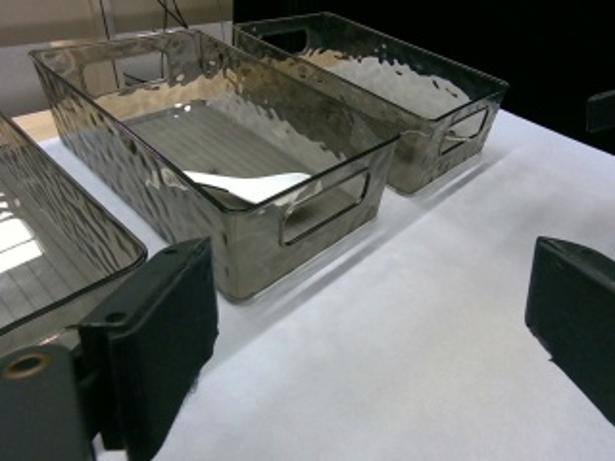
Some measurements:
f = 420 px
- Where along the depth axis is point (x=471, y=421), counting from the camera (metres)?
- I'd say 0.220 m.
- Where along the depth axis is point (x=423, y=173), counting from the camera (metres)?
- I'd say 0.366 m.
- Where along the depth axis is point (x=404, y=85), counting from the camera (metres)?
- I'd say 0.497 m.
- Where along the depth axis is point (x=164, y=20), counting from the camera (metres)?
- I'd say 1.561 m.
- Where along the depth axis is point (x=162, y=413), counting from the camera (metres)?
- I'd say 0.070 m.
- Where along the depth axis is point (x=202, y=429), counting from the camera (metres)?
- I'd say 0.210 m.
